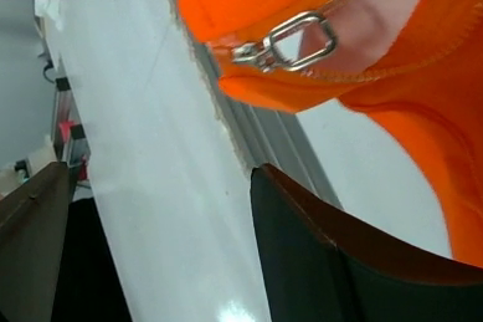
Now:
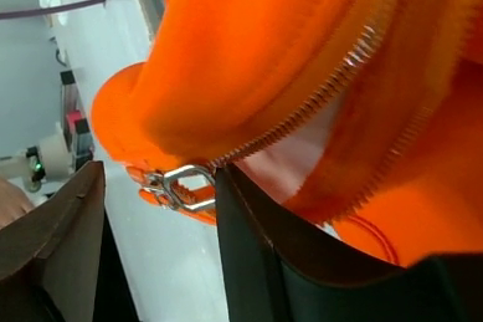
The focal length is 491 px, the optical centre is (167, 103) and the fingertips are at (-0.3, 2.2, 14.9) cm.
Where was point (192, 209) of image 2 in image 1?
[294, 70]
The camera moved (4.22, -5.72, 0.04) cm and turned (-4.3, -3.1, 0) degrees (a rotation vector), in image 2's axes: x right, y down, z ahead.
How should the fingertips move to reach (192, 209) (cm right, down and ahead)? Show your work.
Same point in image 1: (294, 70)
Lens distortion: small
Corrected for the turn = (294, 70) rotated by (4.3, 3.1, 0) degrees = (324, 32)
Parallax in y = 32 - 209 = -177 px
Pixels from centre = 32 - 103 = -71 px
Depth = (focal length * move down - pixels from centre * move ahead) / parallax = (491 * (-5.72) - (-71) * 0.04) / (-177) = (-2808.52 - (-2.84)) / (-177) = -2805.68 / (-177) = 15.9 cm
Right of the camera = (x - centre x) * depth / focal length = (192 - 167) * 15.9 / 491 = 0.8 cm
Down from the camera = (y - centre y) * depth / focal length = (209 - 103) * 15.9 / 491 = 3.4 cm
From the fingertips = (right, down, depth) - fingertips = (0.8, 3.4, 15.9) - (-0.3, 2.2, 14.9) = (1.1, 1.2, 1.0) cm
Between the fingers? maybe
